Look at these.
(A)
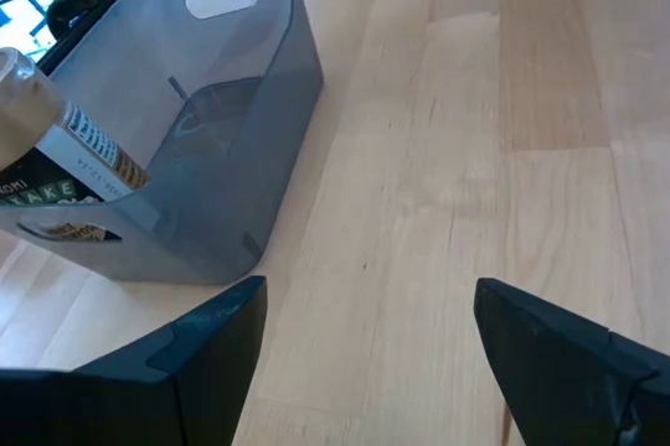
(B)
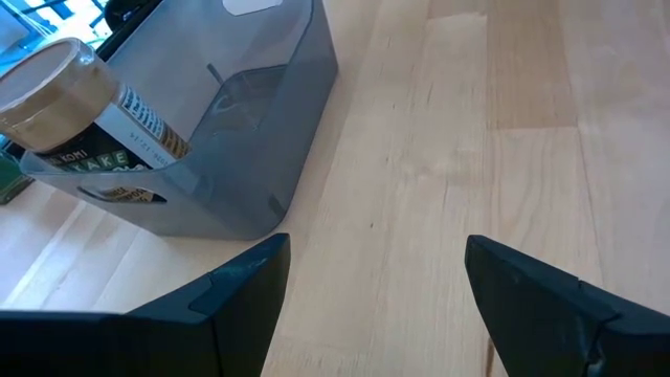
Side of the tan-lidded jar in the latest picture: left.
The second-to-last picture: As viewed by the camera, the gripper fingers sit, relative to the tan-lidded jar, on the right.
